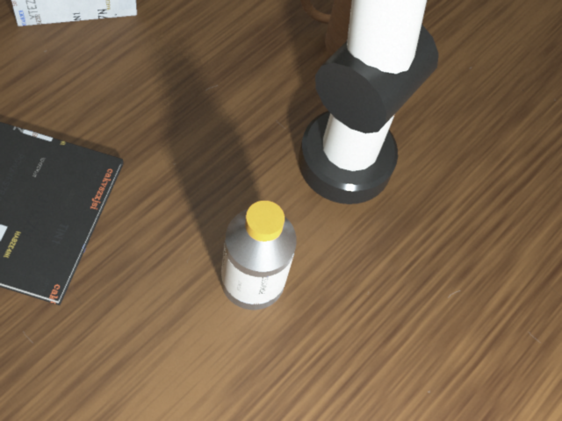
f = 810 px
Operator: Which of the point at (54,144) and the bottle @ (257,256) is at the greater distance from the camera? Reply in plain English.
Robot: The point at (54,144), it's more distant.
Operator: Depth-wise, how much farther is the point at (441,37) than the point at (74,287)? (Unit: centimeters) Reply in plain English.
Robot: Something like 18.4 cm.
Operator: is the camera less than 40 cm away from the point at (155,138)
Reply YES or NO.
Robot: NO.
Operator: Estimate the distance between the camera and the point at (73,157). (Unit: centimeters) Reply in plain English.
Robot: It's roughly 77.2 cm from the lens.
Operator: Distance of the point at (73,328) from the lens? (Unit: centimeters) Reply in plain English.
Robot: 70.6 cm.
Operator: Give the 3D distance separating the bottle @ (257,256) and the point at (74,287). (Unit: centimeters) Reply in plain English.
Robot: Approximately 18.4 cm.
